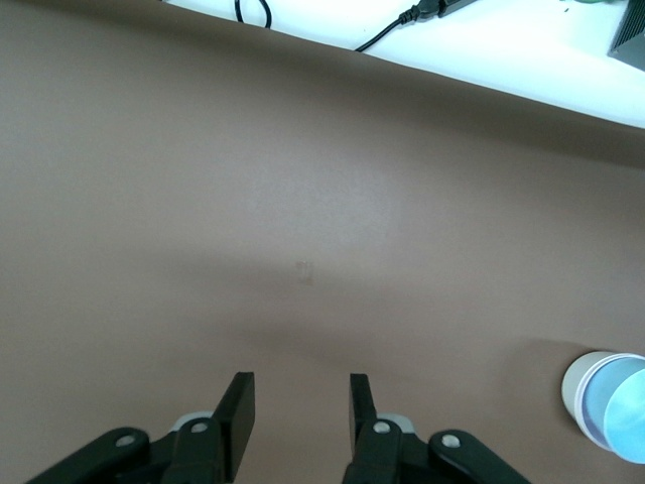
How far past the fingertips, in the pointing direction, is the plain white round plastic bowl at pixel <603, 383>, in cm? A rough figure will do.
About 28 cm.
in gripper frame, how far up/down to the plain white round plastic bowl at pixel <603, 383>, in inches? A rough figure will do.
Down by 5 in.
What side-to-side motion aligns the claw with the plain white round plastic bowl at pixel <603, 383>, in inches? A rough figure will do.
Right by 13 in.
